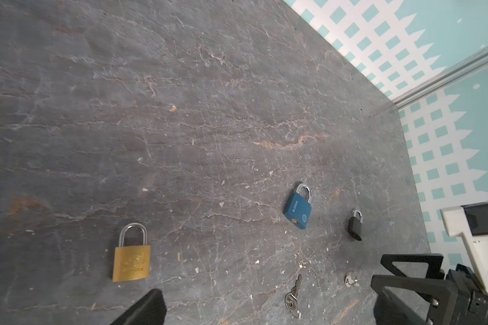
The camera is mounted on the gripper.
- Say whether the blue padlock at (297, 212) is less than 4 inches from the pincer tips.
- Nope.
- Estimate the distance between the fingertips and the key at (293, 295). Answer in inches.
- 7.6 inches.
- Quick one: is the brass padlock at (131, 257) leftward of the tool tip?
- Yep.
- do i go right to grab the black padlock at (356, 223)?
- Yep.
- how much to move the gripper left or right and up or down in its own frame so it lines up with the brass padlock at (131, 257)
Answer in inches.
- Left 4.3 inches, then down 1.5 inches.
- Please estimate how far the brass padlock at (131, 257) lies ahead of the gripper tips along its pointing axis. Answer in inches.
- 2.6 inches.
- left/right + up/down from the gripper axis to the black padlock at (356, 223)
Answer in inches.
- Right 6.4 inches, then down 5.7 inches.
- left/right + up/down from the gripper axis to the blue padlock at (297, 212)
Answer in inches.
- Right 1.7 inches, then down 3.1 inches.
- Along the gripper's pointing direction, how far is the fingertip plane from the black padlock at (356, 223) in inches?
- 9.7 inches.
